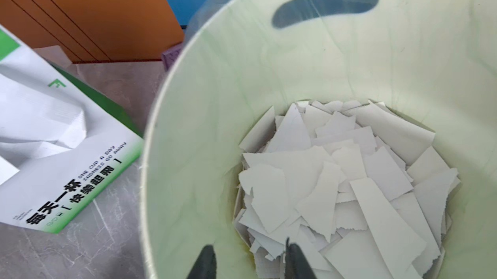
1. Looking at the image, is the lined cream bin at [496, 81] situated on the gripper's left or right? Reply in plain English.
That's right.
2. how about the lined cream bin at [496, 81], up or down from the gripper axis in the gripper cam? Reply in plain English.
Needs to go up.
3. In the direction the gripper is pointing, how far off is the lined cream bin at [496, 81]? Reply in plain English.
It's 12.5cm.
